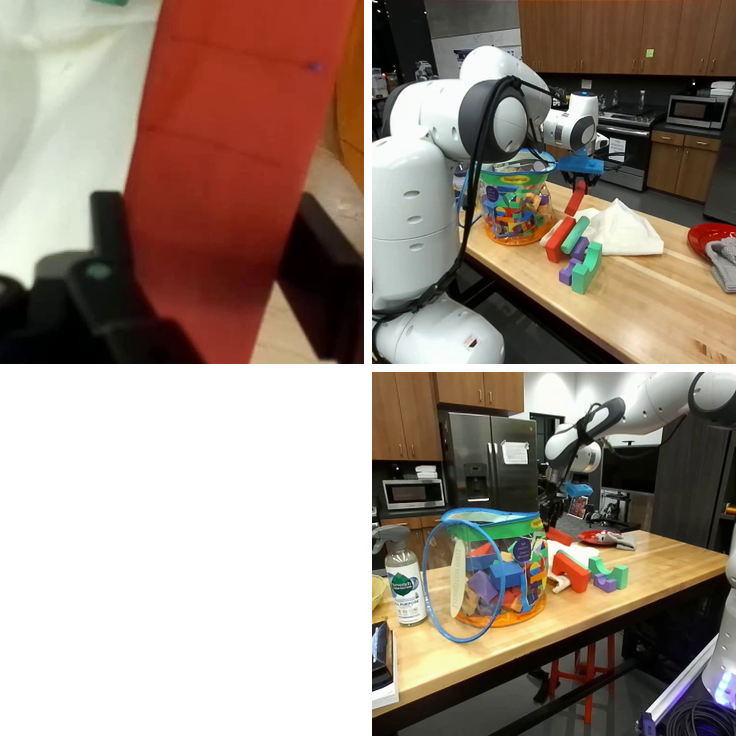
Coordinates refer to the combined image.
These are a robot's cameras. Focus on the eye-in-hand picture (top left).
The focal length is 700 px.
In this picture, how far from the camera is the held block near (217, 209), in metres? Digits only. 0.155
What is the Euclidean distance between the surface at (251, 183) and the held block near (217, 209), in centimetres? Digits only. 0.9
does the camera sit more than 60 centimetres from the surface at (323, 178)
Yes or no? no
